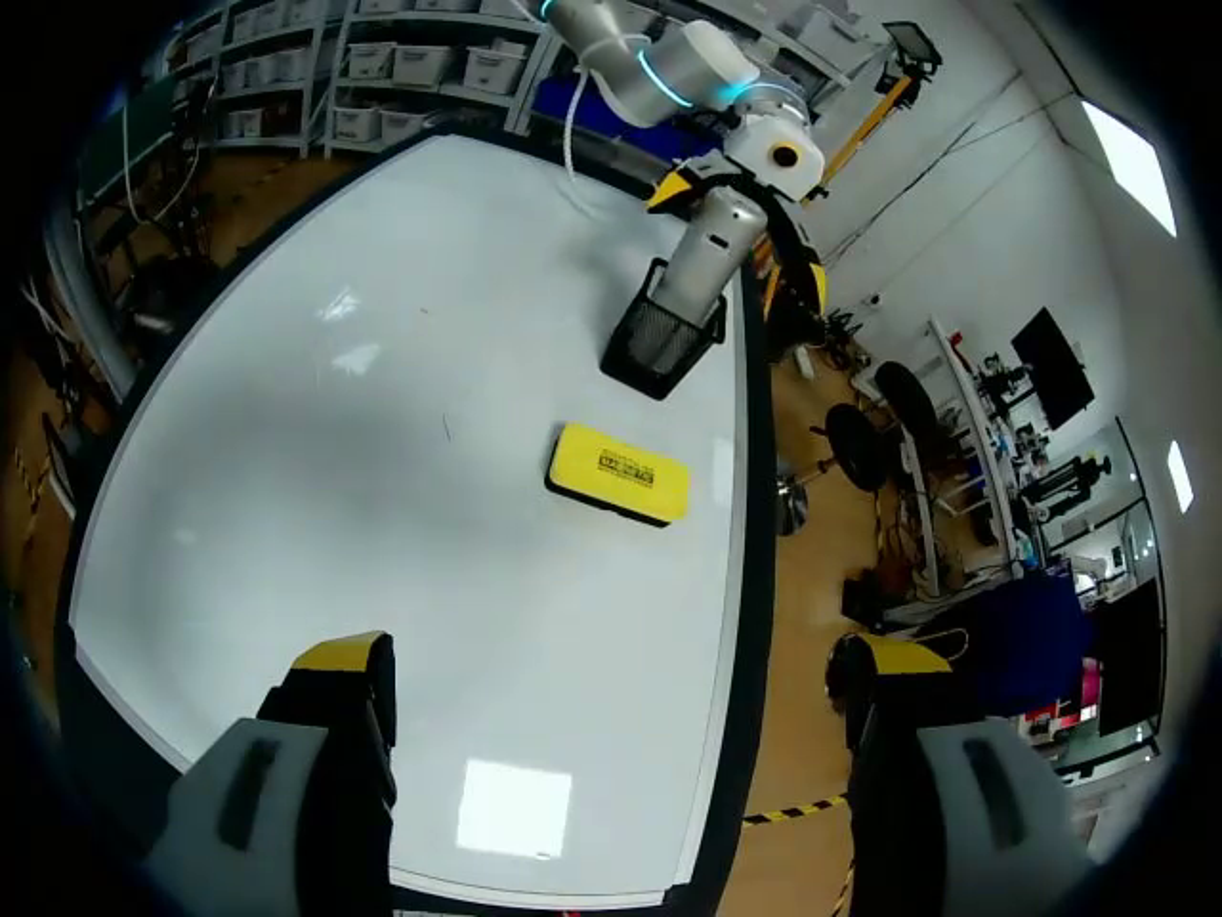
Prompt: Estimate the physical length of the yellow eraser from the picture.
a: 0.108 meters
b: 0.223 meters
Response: a

